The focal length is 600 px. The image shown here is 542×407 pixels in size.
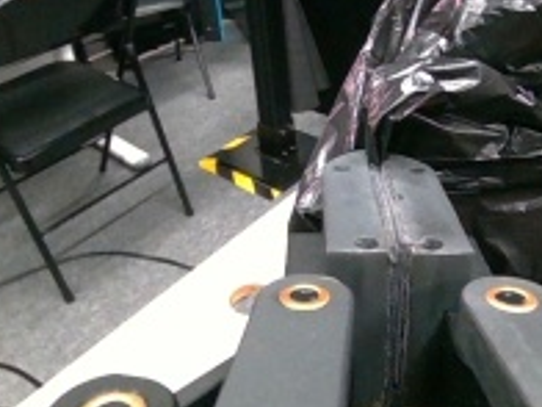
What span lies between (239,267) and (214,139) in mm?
1515

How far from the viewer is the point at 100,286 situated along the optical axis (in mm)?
1644

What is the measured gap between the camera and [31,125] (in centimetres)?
149.3

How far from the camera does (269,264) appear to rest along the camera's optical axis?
712 millimetres

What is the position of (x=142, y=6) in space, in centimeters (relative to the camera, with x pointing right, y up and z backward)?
(-46.6, 72.0, -220.9)

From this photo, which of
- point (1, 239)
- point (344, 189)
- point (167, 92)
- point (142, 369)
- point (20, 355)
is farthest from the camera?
point (167, 92)

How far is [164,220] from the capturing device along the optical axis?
6.057 ft

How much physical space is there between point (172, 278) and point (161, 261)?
7.9 cm

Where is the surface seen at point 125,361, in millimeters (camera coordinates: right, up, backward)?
(-143, -157, -622)

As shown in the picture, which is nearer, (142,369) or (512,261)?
(512,261)

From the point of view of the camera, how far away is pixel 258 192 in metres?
1.914

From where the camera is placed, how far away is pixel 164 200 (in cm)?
192.3

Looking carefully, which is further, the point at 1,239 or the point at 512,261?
the point at 1,239

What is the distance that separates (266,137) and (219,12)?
96.4 centimetres

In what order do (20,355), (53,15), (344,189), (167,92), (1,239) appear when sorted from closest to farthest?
(344,189) < (53,15) < (20,355) < (1,239) < (167,92)

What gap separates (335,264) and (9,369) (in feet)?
5.064

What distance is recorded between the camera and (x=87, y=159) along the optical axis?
215.0 cm

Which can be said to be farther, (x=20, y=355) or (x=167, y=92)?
(x=167, y=92)

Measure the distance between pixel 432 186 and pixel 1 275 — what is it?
179.1 cm

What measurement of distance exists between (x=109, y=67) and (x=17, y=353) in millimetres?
1400

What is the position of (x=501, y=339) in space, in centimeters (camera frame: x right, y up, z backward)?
(2.6, -1.5, -6.6)

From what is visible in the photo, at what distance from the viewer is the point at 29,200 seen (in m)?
1.978

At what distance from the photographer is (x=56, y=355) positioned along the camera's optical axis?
1.475 metres
